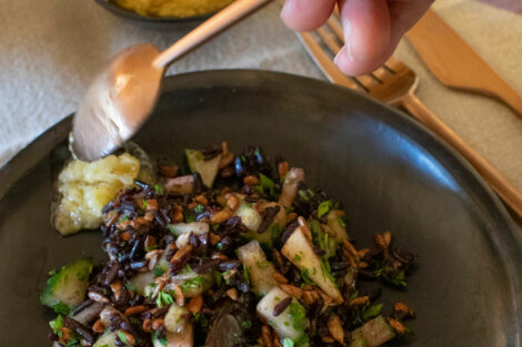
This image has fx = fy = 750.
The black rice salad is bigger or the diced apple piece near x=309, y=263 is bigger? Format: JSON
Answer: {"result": "black rice salad"}
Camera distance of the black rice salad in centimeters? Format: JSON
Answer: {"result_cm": 26.4}
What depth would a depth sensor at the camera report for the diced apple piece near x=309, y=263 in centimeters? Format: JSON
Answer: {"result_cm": 27.3}
